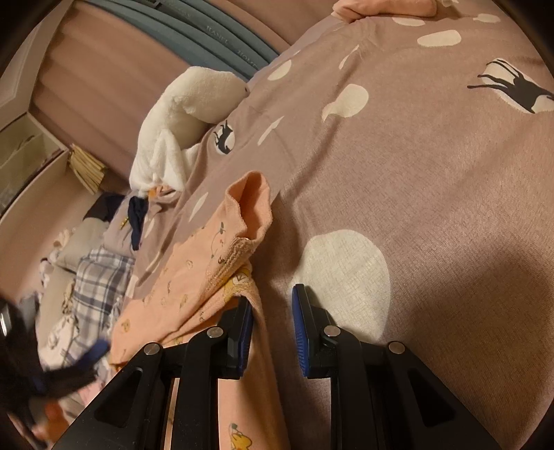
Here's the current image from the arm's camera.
> By what amount is the plaid cloth at pixel (x=97, y=280) deeper than the bed at pixel (x=432, y=165) (millimeters)? Format: JSON
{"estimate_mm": 565}
